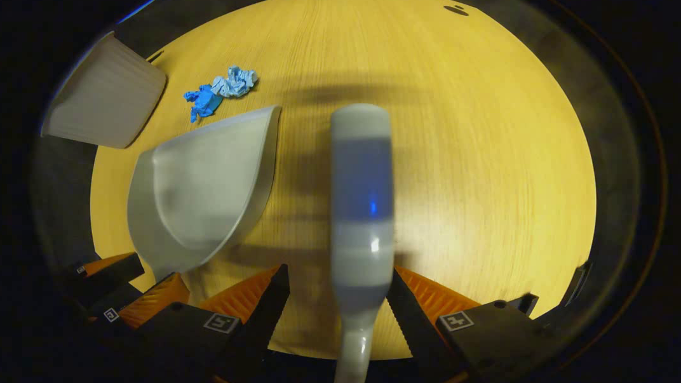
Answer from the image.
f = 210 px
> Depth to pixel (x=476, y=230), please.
15.0 centimeters
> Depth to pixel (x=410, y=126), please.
16.7 centimeters
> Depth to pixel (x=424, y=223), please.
15.6 centimeters
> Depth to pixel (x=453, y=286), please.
14.5 centimeters
